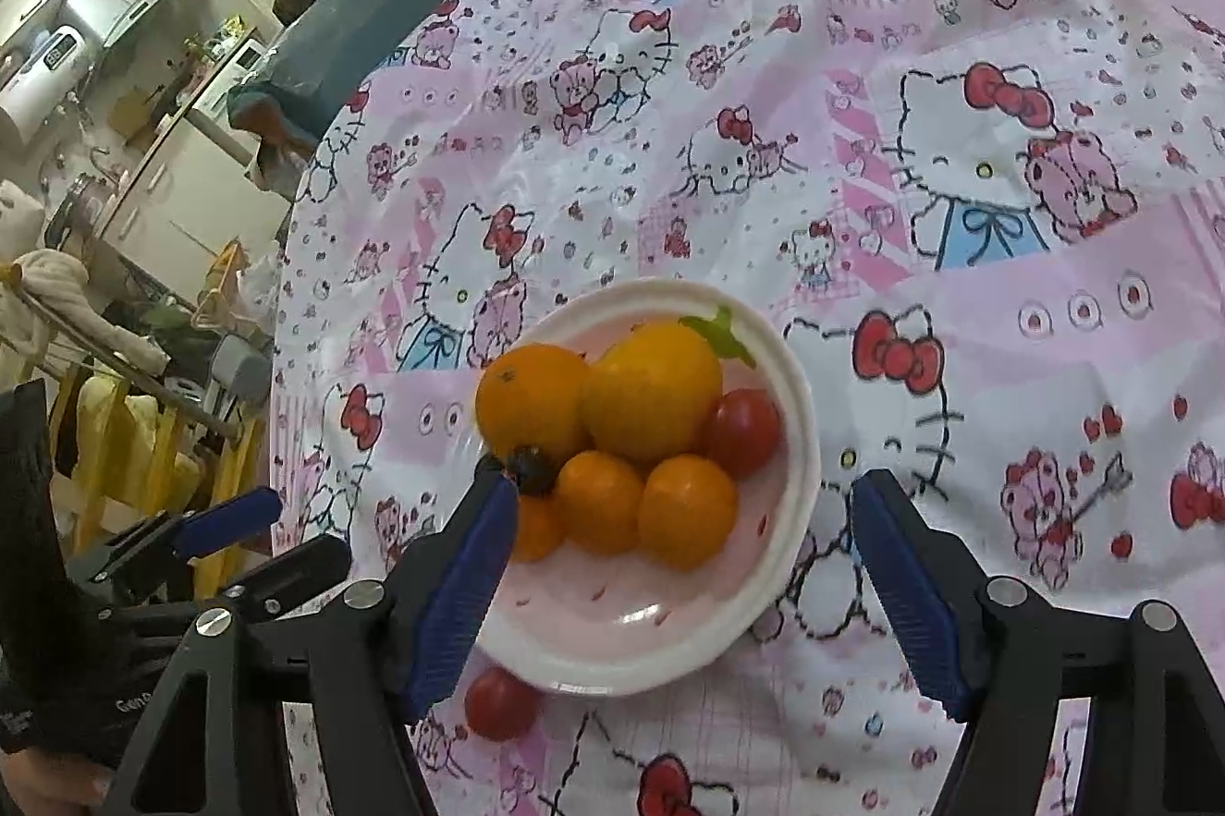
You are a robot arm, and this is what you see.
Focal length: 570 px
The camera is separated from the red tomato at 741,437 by 21.5 cm.
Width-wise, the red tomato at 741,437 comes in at 2.8 cm.
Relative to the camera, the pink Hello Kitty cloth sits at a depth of 21.5 cm.
